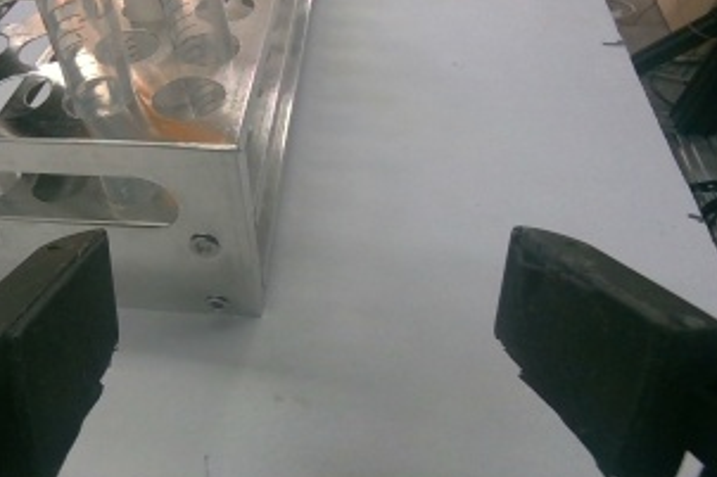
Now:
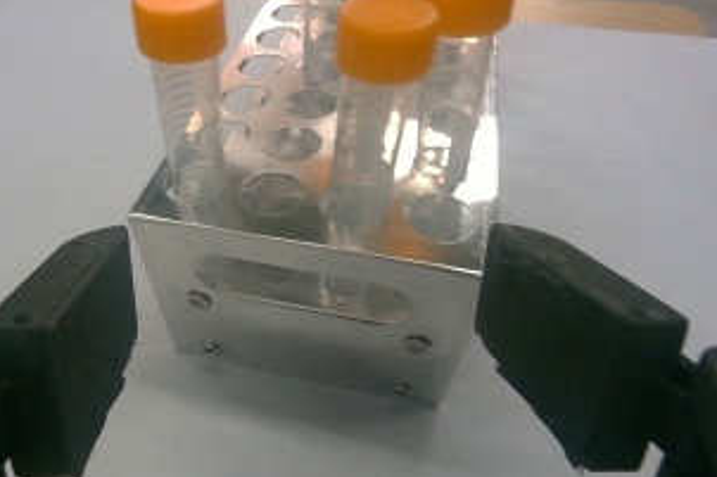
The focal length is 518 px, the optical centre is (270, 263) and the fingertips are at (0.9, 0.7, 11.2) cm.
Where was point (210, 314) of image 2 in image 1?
out of view
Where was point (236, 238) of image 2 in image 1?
out of view
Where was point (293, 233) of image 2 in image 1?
[33, 131]
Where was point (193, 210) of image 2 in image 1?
out of view
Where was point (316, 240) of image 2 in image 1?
[57, 135]
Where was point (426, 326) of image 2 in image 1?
[200, 220]
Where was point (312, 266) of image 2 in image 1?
[59, 167]
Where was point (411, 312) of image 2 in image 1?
[179, 205]
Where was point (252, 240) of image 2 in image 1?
out of view
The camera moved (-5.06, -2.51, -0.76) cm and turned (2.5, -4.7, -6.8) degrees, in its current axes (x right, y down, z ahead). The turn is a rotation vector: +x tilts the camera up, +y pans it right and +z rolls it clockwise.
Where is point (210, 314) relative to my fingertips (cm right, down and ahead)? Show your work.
Same point in image 1: out of view, so can't triangulate
Depth ≈ 17.6 cm
Right of the camera = (x - centre x) * depth / focal length = (210 - 270) * 17.6 / 518 = -2.0 cm
Down from the camera = (y - centre y) * depth / focal length = (314 - 263) * 17.6 / 518 = 1.7 cm
Offset = (right, down, depth) - fingertips = (-2.0, 1.7, 17.6) - (0.9, 0.7, 11.2) = (-2.9, 1.0, 6.4) cm
Between the fingers? no
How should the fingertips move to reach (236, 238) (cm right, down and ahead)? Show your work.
Same point in image 1: out of view, so can't triangulate
Depth ≈ 14.3 cm
Right of the camera = (x - centre x) * depth / focal length = (236 - 270) * 14.3 / 518 = -0.9 cm
Down from the camera = (y - centre y) * depth / focal length = (238 - 263) * 14.3 / 518 = -0.7 cm
Offset = (right, down, depth) - fingertips = (-0.9, -0.7, 14.3) - (0.9, 0.7, 11.2) = (-1.8, -1.4, 3.1) cm
Between the fingers? no
